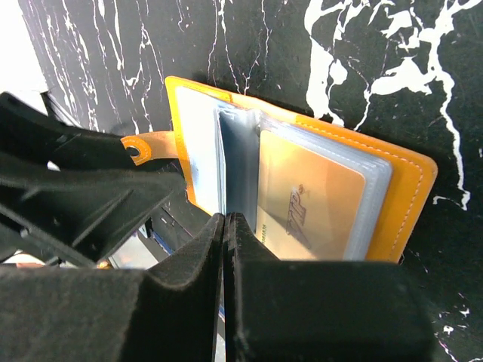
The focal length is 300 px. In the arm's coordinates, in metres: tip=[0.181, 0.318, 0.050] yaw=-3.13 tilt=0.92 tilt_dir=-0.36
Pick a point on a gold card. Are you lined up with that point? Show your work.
Gold card: at (309, 192)
Going straight down, the gripper lands at: (261, 198)
Error right in the picture ≈ 0.031 m
Error up in the picture ≈ 0.023 m
Picture right, in the arm's axes = (cos(yaw), sin(yaw)) = (cos(-3.13), sin(-3.13)) = (-1.000, -0.012)
Picture up, in the arm's axes = (-sin(yaw), cos(yaw)) = (0.012, -1.000)
Move = error right · picture right + error up · picture up = 0.031 · (-1.000, -0.012) + 0.023 · (0.012, -1.000) = (-0.031, -0.023) m
New position = tip + move = (0.181, 0.318) + (-0.031, -0.023) = (0.150, 0.295) m
Distance to move = √((-0.031)² + (-0.023)²) = 0.039 m
Lined up (within 0.02 m)? 0.039 ≥ 0.02, so no
